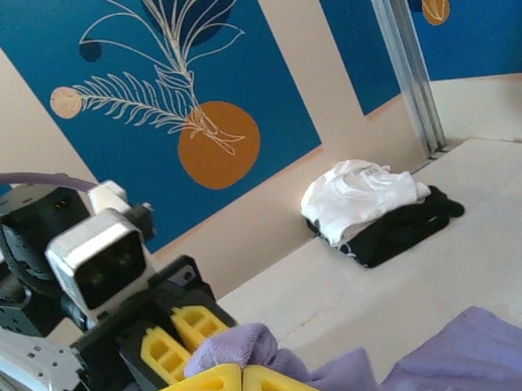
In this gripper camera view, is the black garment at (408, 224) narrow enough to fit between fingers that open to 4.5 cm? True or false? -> False.
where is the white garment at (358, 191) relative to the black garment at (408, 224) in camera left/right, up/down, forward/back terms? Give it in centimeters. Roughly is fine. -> 5 left, then 6 up, then 9 forward
